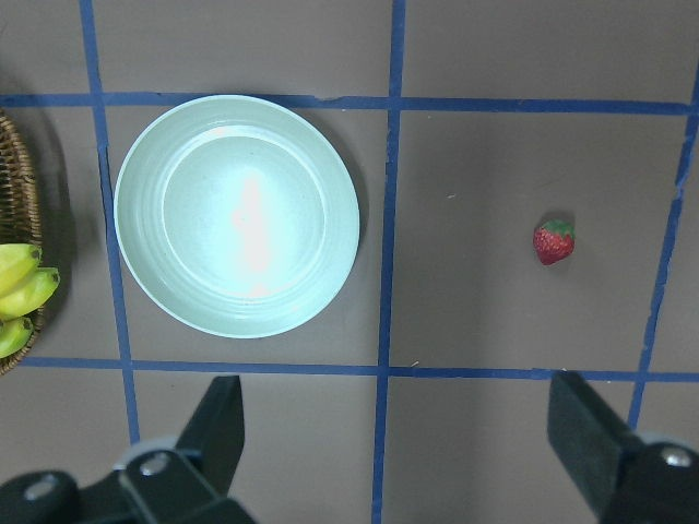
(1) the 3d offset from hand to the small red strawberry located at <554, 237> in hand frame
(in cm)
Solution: Right 14.1 centimeters, up 0.4 centimeters, forward 26.3 centimeters.
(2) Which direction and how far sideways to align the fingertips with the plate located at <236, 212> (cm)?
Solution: Left 12.0 centimeters.
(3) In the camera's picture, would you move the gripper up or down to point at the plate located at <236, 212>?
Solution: Up.
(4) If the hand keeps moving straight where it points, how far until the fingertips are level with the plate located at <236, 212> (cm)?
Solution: 27.6 centimeters.
